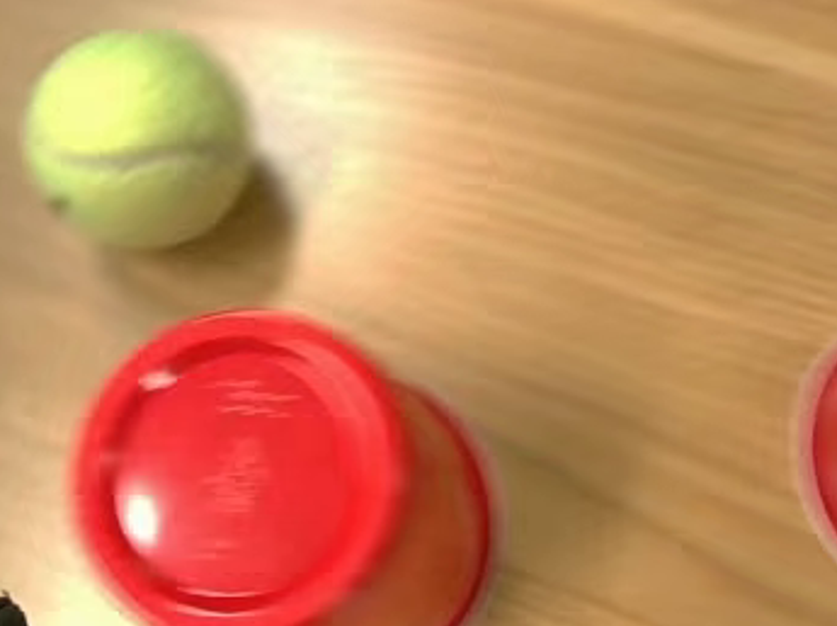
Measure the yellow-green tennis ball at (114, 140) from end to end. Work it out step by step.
True span ≈ 6.1 cm
Opposite edges: (25, 140), (248, 140)
Span in pixels = 248 - 25 = 223 px
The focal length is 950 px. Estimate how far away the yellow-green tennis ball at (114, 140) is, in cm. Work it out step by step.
Distance from the camera = focal length · true span / span in pixels = 950 · 6.1 / 223 = 26.0 cm
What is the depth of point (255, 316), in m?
0.181
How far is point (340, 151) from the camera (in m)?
0.318
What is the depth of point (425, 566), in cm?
20.1
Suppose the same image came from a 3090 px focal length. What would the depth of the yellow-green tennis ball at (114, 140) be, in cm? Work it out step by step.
Distance from the camera = focal length · true span / span in pixels = 3090 · 6.1 / 223 = 84.5 cm
